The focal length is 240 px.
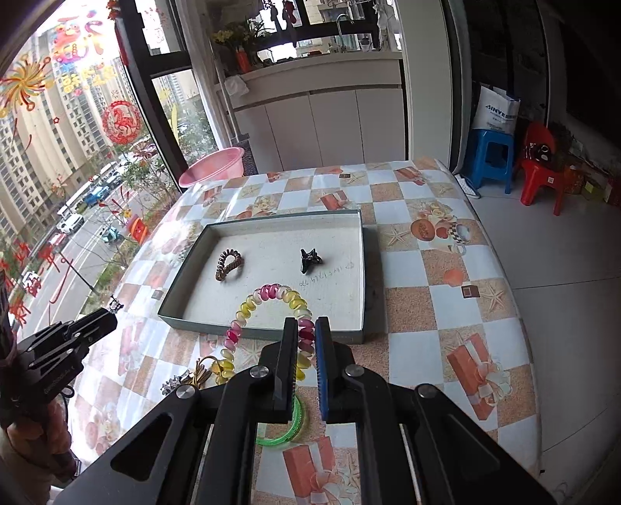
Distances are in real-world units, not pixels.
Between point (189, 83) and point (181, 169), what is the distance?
672 millimetres

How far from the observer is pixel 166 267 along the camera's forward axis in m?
0.42

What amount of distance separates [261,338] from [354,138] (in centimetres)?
147.0

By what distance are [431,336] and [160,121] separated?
1447 millimetres

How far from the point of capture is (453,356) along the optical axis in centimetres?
21.9

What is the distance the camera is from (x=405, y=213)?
39.2 cm

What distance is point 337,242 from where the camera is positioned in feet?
1.23

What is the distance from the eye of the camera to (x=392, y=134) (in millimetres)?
1293

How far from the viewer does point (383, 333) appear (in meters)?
0.26

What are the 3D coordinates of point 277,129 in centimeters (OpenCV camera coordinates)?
(-17.8, -89.7, 139.6)

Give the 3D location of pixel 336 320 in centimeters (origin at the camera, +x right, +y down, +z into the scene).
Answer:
(4.0, 6.7, 28.5)

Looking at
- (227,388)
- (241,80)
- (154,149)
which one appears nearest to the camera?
(227,388)

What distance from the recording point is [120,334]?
1.075ft

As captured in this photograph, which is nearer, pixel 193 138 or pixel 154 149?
pixel 154 149

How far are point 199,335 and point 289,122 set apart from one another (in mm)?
1457

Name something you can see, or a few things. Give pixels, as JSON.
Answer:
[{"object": "pink-and-yellow spiral bracelet", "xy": [271, 295]}, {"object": "green bangle", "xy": [288, 427]}]

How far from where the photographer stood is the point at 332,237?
0.39 metres

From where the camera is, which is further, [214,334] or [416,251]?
[416,251]
